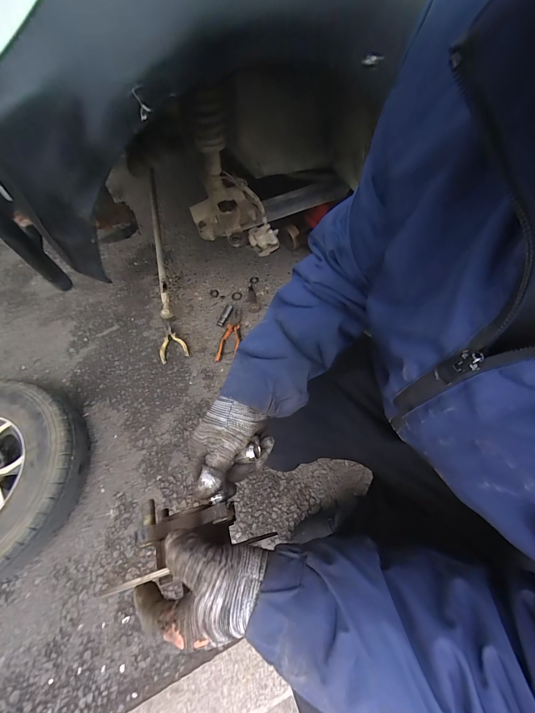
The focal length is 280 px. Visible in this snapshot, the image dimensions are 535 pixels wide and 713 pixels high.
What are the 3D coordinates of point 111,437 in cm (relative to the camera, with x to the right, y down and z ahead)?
(-42.9, 22.4, 77.8)

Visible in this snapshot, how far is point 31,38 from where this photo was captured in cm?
24.7

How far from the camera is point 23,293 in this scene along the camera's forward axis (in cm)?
101.6

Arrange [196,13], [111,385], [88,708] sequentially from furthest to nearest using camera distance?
[111,385] > [88,708] > [196,13]

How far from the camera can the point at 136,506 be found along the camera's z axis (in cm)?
70.1

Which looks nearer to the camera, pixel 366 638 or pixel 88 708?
pixel 366 638

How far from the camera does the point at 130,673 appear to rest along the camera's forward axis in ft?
1.862

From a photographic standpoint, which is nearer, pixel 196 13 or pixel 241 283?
pixel 196 13

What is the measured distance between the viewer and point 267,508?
2.238 ft

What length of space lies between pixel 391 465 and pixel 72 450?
0.700 meters

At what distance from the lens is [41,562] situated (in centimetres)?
65.8

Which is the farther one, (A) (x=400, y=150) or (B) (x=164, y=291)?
(B) (x=164, y=291)

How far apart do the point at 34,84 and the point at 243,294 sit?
702mm

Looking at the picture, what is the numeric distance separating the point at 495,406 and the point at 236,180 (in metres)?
0.794

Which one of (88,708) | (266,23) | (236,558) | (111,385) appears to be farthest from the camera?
(111,385)

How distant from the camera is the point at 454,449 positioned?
0.548 ft

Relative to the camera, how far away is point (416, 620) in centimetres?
19.4

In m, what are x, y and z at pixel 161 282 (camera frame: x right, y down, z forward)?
(-0.346, -0.242, 0.927)

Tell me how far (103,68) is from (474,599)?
0.564m

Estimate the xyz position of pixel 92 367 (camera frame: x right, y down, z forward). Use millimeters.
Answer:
(-545, 35, 880)

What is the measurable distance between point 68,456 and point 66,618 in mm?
339

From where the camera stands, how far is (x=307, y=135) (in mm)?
757

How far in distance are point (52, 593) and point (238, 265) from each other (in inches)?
40.84
